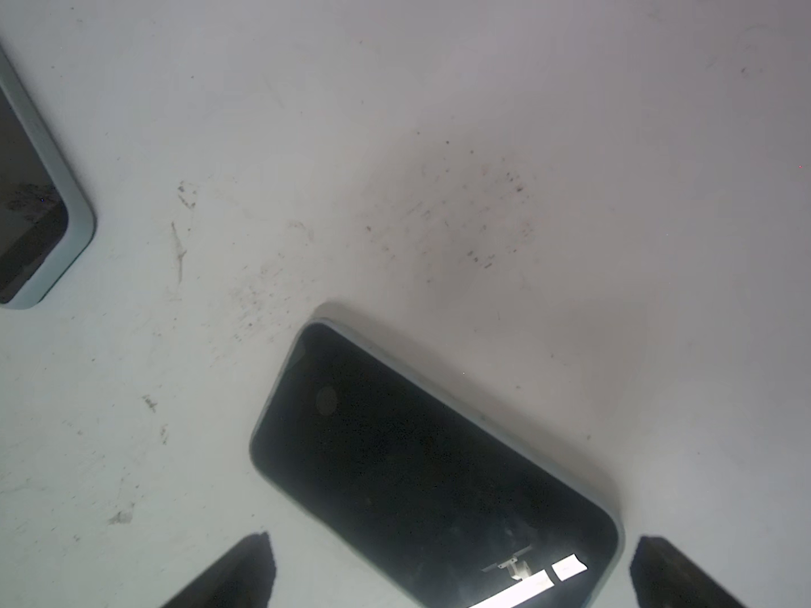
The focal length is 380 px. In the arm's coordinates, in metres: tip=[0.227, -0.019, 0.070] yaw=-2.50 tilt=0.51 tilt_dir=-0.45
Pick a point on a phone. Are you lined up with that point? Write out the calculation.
Phone: pixel (484, 535)
Going straight down, the gripper lands at: (481, 472)
Gap right in the image: about 0.001 m
Gap up in the image: about -0.023 m
Image right, in the arm's axes = (cos(yaw), sin(yaw)) = (cos(-2.50), sin(-2.50)) = (-0.801, -0.598)
Image up, in the arm's axes = (-sin(yaw), cos(yaw)) = (0.598, -0.801)
Move = gap right * image right + gap up * image up = 0.001 * (-0.801, -0.598) + (-0.023) * (0.598, -0.801) = (-0.015, 0.018) m
Goal = tip + move = (0.227, -0.019) + (-0.015, 0.018) = (0.212, -0.001) m
Distance to move = sqrt((-0.015)^2 + 0.018^2) = 0.023 m
Lined up (within 0.02 m)? 0.023 >= 0.02, so no
